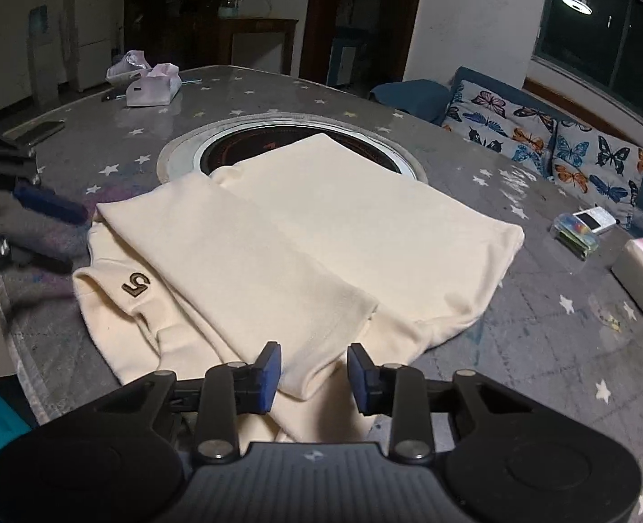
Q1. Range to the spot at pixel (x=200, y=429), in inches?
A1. 2

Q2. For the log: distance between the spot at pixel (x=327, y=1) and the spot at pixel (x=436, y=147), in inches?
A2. 99

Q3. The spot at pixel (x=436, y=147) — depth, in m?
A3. 0.49

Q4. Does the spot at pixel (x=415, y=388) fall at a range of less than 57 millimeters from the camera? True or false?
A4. False.

